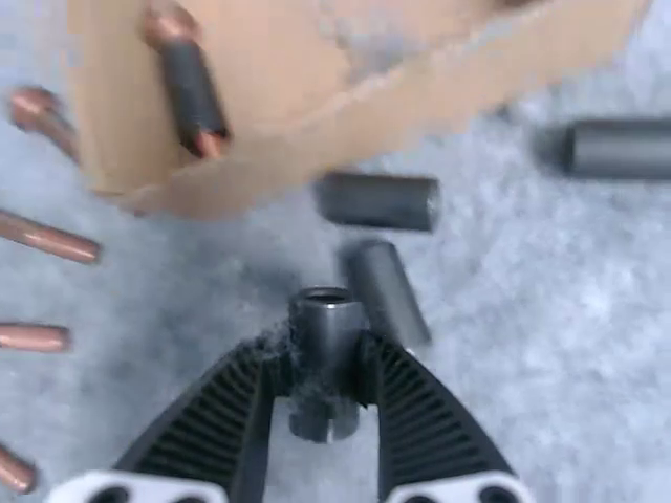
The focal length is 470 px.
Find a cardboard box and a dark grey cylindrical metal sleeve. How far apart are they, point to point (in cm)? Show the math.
Cardboard box: pixel (327, 83), depth: about 17.2 cm
Dark grey cylindrical metal sleeve: pixel (385, 201), depth: about 14.8 cm
Gap in the image plane: about 4.9 cm
Depth gap = 17.2 - 14.8 = 2.4 cm
Distance = sqrt(gap in the image plane^2 + depth gap^2) = sqrt(4.9^2 + 2.4^2) = 5.5 cm
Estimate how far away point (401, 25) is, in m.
0.166
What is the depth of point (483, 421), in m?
0.145
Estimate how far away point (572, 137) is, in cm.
14.1
